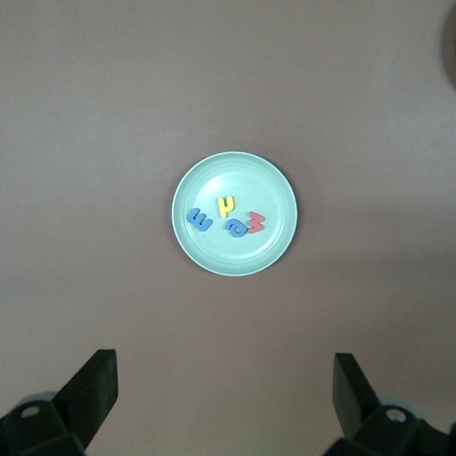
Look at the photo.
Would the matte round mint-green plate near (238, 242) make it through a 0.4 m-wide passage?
Yep.
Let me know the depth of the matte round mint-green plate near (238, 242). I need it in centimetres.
61.4 cm.
